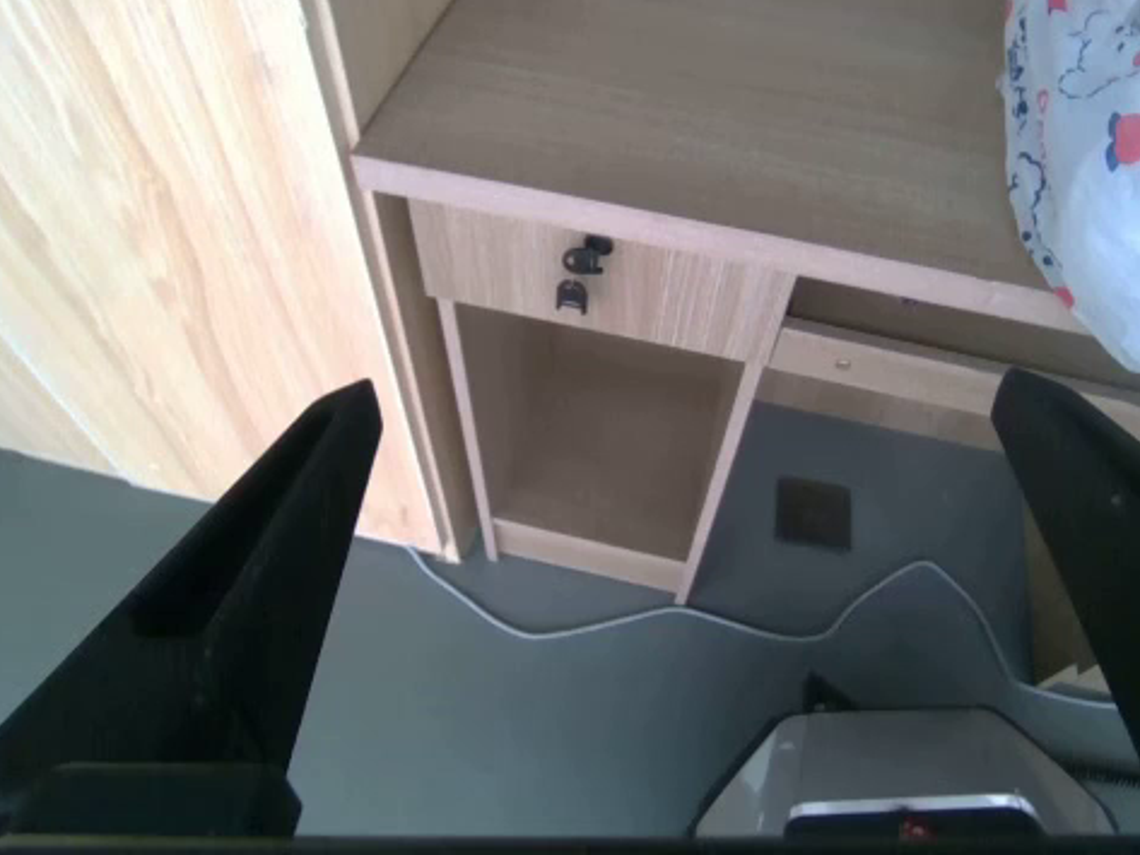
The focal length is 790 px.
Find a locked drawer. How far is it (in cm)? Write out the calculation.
Position in the image: (692, 302)
Edges: (419, 247), (780, 320)
Span in pixels = √((780 - 419)² + (320 - 247)²) = 368 px
Actual span ≈ 27.6 cm
Depth = focal length × actual span / span in pixels = 790 × 27.6 / 368 = 59.2 cm
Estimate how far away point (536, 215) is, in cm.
53.2
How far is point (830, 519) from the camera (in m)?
1.175
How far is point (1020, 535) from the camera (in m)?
1.180
